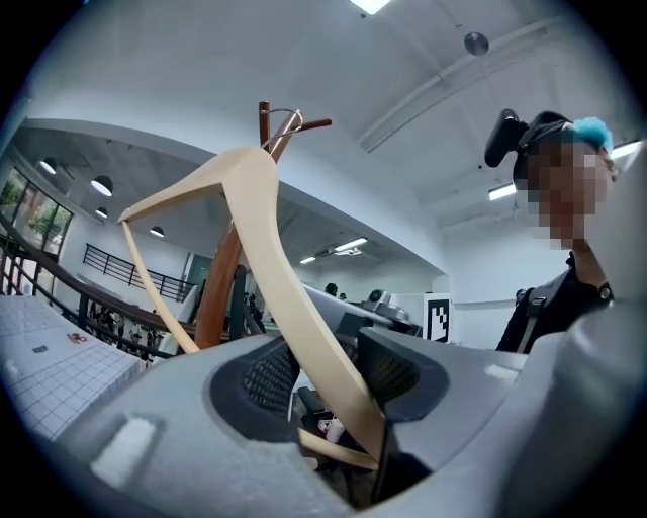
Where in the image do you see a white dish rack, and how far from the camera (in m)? No white dish rack in this image
From the camera, how far is the rack @ [218, 294]? Approximately 0.16 metres
How much is the distance from the spot at pixel [394, 310] to the spot at pixel [367, 290]? Approximately 4.73 metres
